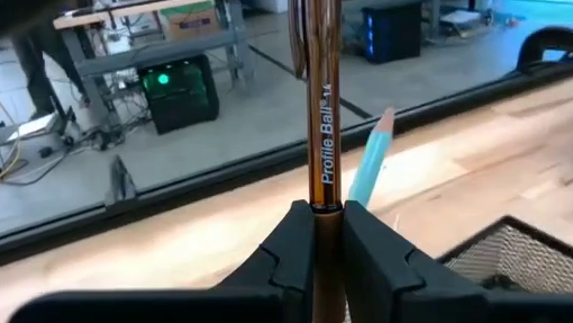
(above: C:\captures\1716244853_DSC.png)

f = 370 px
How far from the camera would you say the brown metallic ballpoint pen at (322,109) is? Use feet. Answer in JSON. {"value_ft": 0.3}
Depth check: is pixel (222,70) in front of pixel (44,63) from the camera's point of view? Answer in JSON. {"value": false}
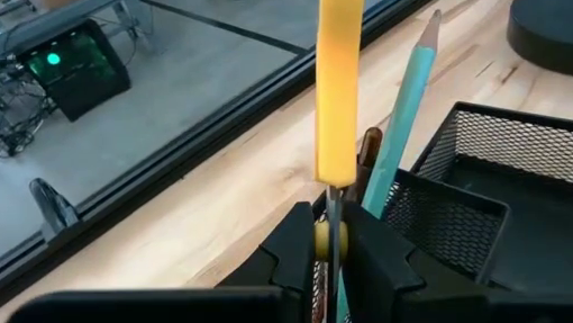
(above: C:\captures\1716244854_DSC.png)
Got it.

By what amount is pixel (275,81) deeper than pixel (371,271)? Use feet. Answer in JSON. {"value_ft": 0.8}
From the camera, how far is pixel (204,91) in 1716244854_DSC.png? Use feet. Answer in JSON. {"value_ft": 6.6}
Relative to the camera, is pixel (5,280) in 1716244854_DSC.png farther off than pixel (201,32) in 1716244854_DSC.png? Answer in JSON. {"value": false}
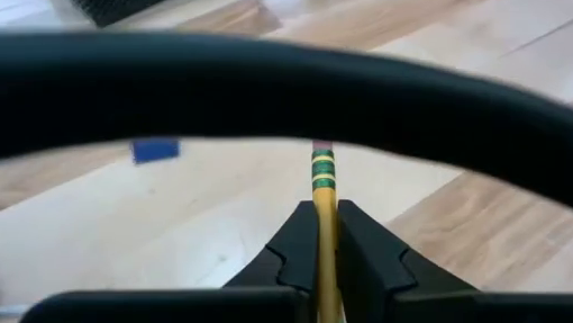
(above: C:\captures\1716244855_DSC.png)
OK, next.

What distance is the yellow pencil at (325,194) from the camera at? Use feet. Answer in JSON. {"value_ft": 0.3}
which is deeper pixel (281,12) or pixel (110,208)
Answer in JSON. {"value": "pixel (281,12)"}
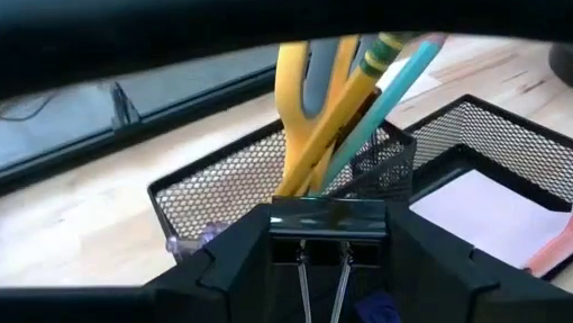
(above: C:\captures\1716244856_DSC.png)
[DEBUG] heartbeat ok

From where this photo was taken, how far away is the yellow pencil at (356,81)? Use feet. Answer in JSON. {"value_ft": 0.3}
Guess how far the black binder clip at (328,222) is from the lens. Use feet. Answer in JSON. {"value_ft": 0.3}
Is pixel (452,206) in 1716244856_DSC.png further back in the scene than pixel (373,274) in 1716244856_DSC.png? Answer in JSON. {"value": true}
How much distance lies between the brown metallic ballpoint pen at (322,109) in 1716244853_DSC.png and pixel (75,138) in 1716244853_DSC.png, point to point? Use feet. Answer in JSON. {"value_ft": 10.2}
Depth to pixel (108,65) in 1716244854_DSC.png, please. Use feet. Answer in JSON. {"value_ft": 7.7}
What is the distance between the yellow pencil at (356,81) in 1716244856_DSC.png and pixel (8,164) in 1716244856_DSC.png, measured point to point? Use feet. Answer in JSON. {"value_ft": 1.2}
